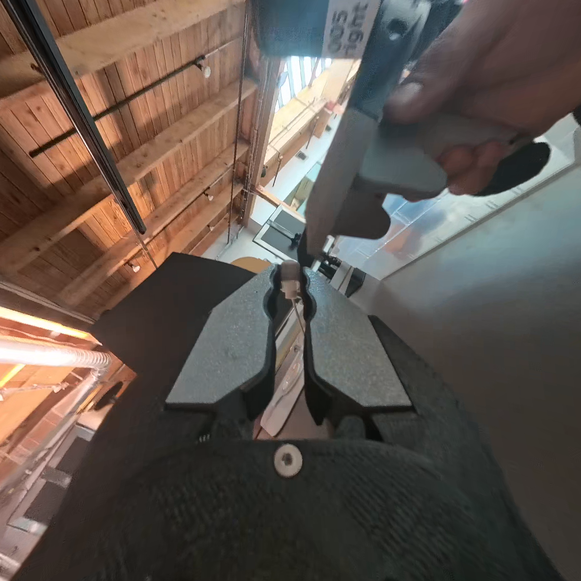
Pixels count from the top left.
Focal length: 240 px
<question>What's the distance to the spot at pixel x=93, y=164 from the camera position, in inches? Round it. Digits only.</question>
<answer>111</answer>
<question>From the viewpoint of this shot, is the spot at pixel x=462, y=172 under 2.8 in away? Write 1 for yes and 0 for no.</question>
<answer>0</answer>
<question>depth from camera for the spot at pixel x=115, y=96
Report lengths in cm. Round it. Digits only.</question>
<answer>258</answer>
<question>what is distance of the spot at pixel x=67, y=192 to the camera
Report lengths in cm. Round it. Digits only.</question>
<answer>276</answer>
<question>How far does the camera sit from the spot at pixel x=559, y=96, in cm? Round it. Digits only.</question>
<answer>13</answer>
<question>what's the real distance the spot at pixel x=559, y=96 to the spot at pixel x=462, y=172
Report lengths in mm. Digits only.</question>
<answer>49</answer>
